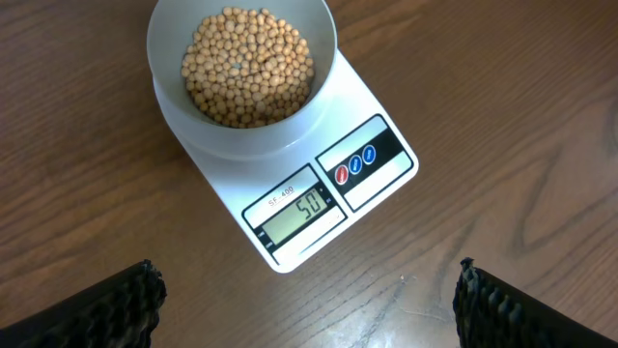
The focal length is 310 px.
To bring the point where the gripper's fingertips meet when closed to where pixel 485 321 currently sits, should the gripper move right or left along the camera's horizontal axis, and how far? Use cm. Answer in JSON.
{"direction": "right", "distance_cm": 4.8}

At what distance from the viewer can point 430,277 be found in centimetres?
26.9

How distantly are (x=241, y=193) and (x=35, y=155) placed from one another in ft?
0.585

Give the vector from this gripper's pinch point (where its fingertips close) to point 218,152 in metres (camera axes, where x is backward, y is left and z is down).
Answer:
(-0.122, 0.063, -0.049)

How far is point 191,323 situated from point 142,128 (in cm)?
16.7

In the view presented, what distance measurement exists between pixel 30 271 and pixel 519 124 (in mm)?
440

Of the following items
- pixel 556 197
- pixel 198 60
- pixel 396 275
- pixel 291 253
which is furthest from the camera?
pixel 556 197

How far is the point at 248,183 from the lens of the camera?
0.245 meters

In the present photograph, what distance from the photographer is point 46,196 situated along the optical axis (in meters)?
0.253

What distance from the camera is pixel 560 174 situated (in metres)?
0.292

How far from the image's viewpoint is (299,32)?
24.0 centimetres

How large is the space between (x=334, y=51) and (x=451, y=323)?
239 millimetres

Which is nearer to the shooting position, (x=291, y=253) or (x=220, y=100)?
(x=220, y=100)

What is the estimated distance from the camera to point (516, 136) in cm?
29.3

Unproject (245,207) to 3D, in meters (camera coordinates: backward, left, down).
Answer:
(-0.243, 0.051, 0.025)

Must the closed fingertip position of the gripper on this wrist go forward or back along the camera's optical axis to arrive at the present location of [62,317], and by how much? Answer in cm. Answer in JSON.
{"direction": "back", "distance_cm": 3.3}

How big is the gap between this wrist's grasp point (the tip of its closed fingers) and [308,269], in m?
0.172

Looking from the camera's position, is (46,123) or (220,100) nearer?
(220,100)

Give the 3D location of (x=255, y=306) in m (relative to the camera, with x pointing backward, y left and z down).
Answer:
(-0.254, 0.046, 0.107)

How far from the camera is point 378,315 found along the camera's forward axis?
26.1 centimetres

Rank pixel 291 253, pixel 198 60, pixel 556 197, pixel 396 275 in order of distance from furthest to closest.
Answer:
pixel 556 197, pixel 396 275, pixel 291 253, pixel 198 60

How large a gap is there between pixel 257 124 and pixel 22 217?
8.17 inches

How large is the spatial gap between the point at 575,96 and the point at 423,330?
26.8cm

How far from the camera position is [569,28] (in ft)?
1.029

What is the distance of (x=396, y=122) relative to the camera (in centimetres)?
28.6

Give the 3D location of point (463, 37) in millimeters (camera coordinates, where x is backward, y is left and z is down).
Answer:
(-303, -149, -134)

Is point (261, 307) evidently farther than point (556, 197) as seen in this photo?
No
